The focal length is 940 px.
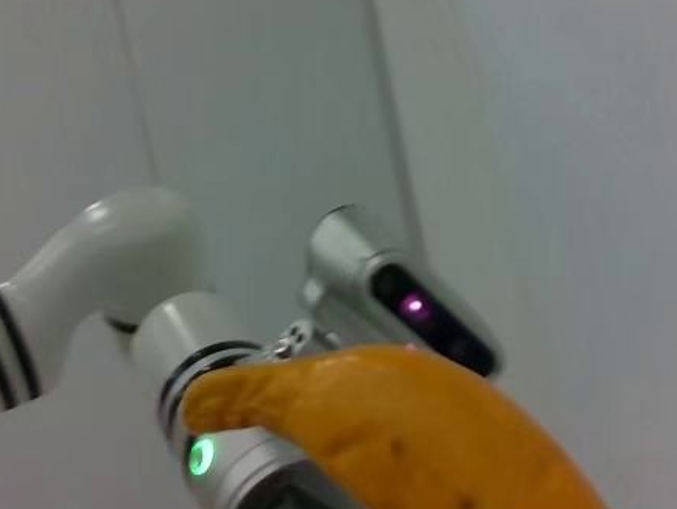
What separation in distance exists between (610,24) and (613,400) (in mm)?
333

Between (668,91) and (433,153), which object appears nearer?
(668,91)

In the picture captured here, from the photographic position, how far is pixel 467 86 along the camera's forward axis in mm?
1004

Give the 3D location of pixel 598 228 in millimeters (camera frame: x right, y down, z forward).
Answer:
(217, -22, 787)

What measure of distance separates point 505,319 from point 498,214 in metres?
0.130

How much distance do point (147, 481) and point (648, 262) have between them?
2.924ft

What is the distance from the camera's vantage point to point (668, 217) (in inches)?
26.87

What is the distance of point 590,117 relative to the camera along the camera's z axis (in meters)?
0.759

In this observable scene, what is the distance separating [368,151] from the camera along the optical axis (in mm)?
1358

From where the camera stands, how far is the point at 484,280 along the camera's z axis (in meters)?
1.088

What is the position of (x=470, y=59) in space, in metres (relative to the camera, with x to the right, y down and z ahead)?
(0.137, -0.202, 0.977)

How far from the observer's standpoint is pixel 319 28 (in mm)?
1347

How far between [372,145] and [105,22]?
417mm

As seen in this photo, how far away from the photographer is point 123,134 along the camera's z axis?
1357 mm

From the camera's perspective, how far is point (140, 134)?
135.7cm

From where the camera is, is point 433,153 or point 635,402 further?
point 433,153

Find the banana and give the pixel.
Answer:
[464,484]

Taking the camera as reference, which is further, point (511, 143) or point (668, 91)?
point (511, 143)
